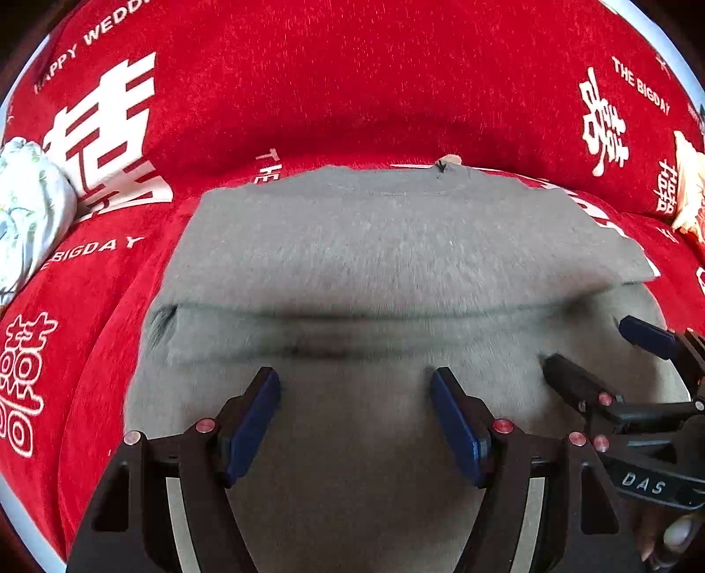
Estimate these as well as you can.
Q1. How far is the grey garment at (397, 247) located from the red cover at (353, 88)? Give it in centimeters. Reply in plain English.
A1. The vector from the grey garment at (397, 247) to the red cover at (353, 88) has a length of 22.2 centimetres.

Q2. How far is the point at (218, 128) from me, looking through this camera? Give it in centimeters. Reply in plain English.
A2. The camera sees the point at (218, 128) at a depth of 26.0 centimetres.

Q3. How far back from the lens is the red cover at (353, 88)? Give it in centimeters. Reply in plain English.
A3. Along the camera's viewing axis, the red cover at (353, 88) is 24.4 centimetres out.

Q4. Compare the point at (443, 141) with the grey garment at (397, 247): which one is closer to the camera? Reply in plain English.
A4. Comparing the point at (443, 141) with the grey garment at (397, 247), the nearer to the camera is the grey garment at (397, 247).

Q5. The point at (443, 141) to the point at (166, 371), how far? Give it in centimeters. Reply in plain English.
A5. The segment joining the point at (443, 141) and the point at (166, 371) has a length of 37.9 centimetres.

Q6. What's the length of the vector from the point at (171, 156) to the point at (218, 128)? Give it in centimeters. Reply in plain English.
A6. Taking depth into account, the point at (171, 156) and the point at (218, 128) are 9.0 centimetres apart.

Q7. does the point at (166, 371) sit further than 4.9 centimetres away from the lens
Answer yes or no.
A7. Yes.

